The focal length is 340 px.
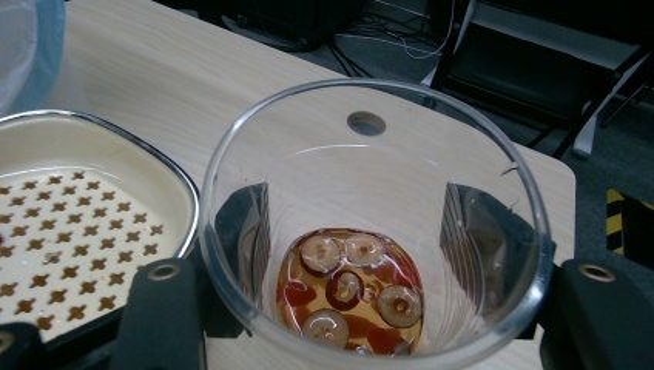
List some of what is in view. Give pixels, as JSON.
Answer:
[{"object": "clear glass cup", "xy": [370, 139]}]

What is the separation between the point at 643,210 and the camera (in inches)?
53.09

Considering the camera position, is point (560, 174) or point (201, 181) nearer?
point (201, 181)

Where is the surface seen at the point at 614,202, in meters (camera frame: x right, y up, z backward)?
(1.180, -0.074, -1.362)

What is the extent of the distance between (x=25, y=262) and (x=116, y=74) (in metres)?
0.358

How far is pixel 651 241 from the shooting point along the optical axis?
1.243 m

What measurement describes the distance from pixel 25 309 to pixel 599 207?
1.709m

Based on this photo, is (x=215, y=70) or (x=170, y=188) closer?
(x=170, y=188)

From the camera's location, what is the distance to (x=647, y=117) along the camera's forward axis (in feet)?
6.073

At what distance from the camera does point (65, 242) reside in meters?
0.159

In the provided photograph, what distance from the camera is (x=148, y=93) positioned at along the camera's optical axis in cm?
41.2

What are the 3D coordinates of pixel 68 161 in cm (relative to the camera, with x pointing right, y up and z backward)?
(-14.7, 1.3, -18.9)

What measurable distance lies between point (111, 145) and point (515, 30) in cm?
141.8

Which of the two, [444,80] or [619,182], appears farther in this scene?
[619,182]

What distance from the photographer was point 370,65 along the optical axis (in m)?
1.798

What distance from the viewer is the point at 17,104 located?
23.7cm

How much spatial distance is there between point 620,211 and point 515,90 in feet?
2.674

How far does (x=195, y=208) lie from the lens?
0.483 ft
